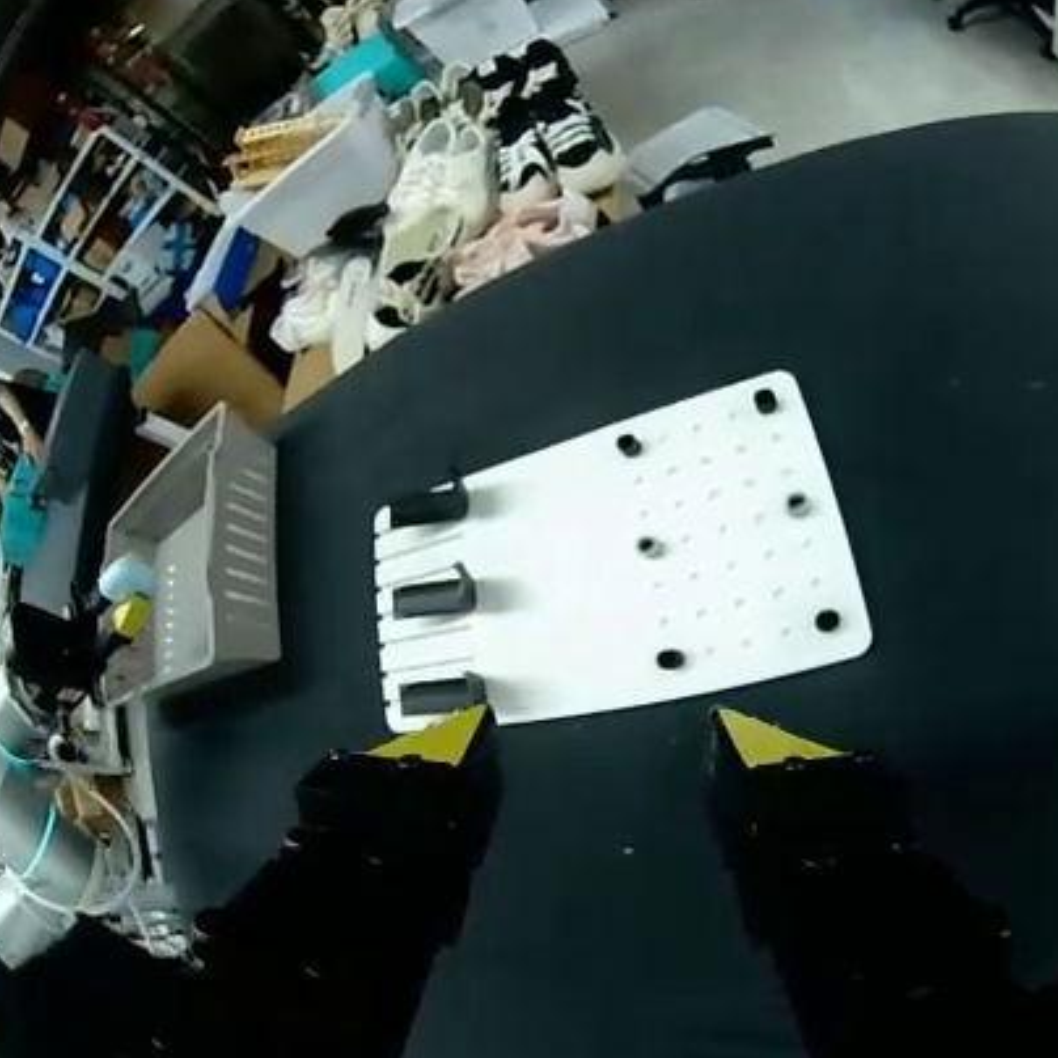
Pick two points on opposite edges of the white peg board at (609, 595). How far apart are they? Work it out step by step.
True size ≈ 15.5 cm
Endpoints: (568, 444), (638, 702)
Size in the image = √((638 − 568)² + (702 − 444)²) = 267 px
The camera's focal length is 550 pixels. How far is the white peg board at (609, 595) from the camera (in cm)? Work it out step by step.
Distance = focal length × true size / size in the image = 550 × 15.5 / 267 = 31.9 cm
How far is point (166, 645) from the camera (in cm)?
50.7
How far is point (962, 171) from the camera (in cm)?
28.5
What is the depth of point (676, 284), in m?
0.35
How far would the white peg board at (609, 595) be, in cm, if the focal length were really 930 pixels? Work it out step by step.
Distance = focal length × true size / size in the image = 930 × 15.5 / 267 = 54.0 cm
